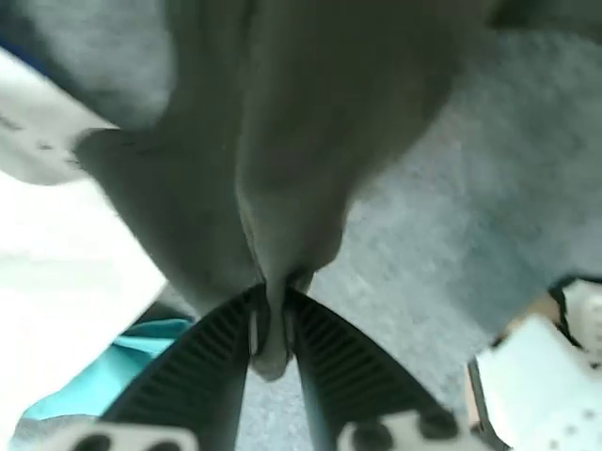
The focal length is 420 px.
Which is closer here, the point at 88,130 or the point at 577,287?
the point at 88,130

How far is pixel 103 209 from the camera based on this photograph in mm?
169

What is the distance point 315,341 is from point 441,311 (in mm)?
140

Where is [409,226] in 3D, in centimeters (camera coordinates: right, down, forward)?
(5.5, 0.0, 21.0)

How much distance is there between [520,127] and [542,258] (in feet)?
0.225

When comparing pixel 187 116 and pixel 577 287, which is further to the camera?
pixel 577 287

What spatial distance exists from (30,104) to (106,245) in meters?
0.065

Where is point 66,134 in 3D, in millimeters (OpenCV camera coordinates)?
(-99, -39, 180)

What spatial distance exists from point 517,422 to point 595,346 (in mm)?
71

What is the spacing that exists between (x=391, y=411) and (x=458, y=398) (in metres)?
0.189

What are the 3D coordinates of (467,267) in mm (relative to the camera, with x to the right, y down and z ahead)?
(86, 21, 216)

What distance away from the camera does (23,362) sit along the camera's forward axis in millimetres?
189

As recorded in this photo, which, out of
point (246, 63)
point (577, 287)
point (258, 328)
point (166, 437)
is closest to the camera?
point (166, 437)

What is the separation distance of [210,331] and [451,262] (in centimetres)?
14.7

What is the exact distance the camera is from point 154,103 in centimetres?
19.5

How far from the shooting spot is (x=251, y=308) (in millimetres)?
119

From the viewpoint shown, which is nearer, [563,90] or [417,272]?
[563,90]

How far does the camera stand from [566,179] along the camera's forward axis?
0.653 feet

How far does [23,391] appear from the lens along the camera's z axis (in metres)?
0.204

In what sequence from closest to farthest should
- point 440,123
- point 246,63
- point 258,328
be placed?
point 258,328, point 246,63, point 440,123

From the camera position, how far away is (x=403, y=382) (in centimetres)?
8.9

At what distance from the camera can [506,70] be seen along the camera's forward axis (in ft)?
0.599

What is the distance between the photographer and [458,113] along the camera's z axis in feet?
0.622
